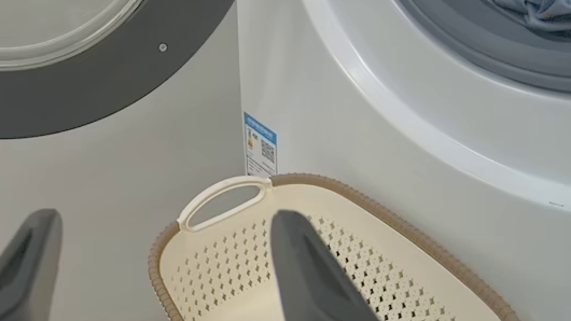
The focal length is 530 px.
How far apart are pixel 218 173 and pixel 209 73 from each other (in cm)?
31.3

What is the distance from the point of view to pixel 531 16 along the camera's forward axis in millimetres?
427

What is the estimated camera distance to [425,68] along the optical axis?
453 millimetres

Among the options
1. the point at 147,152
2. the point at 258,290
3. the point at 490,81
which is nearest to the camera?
the point at 490,81

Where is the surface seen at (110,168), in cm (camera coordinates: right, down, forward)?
(-26.6, 1.5, 77.7)

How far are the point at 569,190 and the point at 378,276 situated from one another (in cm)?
19.7

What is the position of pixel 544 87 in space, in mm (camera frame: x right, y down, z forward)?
(169, -49, 399)

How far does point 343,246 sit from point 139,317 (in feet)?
0.768

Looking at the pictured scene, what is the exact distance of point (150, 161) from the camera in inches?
31.39

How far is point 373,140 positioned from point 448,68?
98mm

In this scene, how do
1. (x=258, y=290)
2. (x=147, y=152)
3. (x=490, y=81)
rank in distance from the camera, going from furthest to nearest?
(x=147, y=152), (x=258, y=290), (x=490, y=81)

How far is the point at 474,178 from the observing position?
44.3 cm

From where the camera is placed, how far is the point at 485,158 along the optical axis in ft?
1.455

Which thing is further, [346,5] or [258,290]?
[258,290]

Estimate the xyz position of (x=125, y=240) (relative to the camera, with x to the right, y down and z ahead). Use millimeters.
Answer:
(-205, 107, 661)

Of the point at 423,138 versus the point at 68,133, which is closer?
the point at 423,138

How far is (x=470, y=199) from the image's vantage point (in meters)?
0.455

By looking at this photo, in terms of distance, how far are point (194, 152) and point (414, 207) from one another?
40.6 centimetres

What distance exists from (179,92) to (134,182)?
10.48 inches

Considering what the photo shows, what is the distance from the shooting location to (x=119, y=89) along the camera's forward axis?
47.1 centimetres

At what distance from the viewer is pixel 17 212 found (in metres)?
0.693

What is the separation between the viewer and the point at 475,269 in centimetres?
48.2
